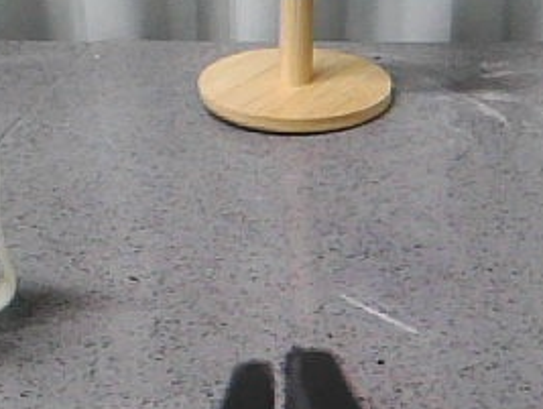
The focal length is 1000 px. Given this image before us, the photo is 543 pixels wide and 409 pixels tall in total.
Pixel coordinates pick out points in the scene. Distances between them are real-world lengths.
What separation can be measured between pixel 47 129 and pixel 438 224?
0.26m

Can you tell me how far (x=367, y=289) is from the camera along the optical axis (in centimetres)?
43.9

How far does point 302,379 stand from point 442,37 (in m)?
0.70

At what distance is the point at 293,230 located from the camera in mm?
491

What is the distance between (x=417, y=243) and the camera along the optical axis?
0.48 metres

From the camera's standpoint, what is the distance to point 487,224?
1.607 feet

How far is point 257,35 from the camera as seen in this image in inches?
30.96

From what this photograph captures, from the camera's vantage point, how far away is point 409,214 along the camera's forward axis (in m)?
0.50

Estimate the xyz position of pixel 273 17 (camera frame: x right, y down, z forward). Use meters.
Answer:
(0.002, -0.146, 0.775)

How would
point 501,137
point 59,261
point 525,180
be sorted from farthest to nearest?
point 501,137
point 525,180
point 59,261

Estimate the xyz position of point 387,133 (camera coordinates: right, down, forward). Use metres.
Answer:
(0.069, -0.043, 0.597)

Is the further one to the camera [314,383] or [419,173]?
[419,173]

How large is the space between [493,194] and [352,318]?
0.14m

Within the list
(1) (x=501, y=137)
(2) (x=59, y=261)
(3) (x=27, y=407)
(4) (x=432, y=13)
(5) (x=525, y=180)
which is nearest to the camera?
(3) (x=27, y=407)

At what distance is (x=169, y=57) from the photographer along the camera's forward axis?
2.408 ft

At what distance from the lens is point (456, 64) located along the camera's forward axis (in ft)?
2.32

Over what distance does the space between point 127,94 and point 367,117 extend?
6.53 inches

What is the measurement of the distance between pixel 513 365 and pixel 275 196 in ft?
0.58

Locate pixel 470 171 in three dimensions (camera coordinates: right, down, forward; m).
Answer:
(0.109, -0.018, 0.545)

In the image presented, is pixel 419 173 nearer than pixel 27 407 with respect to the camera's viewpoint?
No

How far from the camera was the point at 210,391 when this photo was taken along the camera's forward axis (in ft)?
1.25

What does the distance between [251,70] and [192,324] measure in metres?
0.28

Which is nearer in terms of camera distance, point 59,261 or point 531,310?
point 531,310
